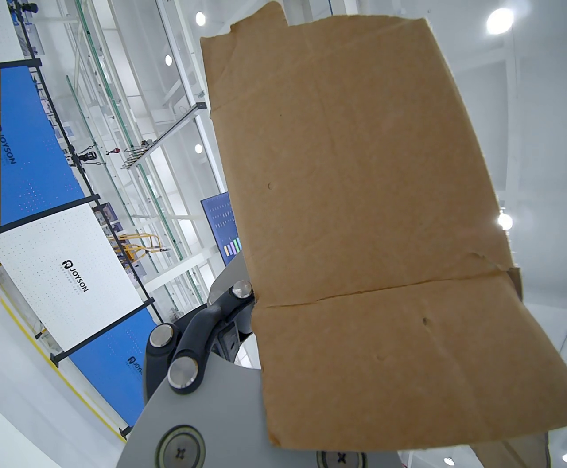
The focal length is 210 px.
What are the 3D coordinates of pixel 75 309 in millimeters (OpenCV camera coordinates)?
(-1984, 795, 2246)

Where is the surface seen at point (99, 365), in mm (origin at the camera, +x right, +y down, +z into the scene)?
(-1850, 1498, 2392)

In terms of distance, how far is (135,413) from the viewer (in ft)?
8.765

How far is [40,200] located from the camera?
6.679 feet

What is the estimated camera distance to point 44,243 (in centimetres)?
208.1

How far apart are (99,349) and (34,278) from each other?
3.347 feet

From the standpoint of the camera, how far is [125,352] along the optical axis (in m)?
2.563

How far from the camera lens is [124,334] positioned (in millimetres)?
2547

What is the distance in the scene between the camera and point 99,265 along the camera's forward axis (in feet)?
7.807

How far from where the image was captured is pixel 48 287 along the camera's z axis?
2.106 m

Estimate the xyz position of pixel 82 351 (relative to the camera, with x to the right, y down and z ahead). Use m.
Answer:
(-1.951, 1.274, 2.288)

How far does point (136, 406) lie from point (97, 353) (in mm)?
942

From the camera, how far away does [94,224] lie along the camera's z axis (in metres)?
2.347

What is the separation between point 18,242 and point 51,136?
1.080m

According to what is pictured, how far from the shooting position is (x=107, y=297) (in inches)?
95.76
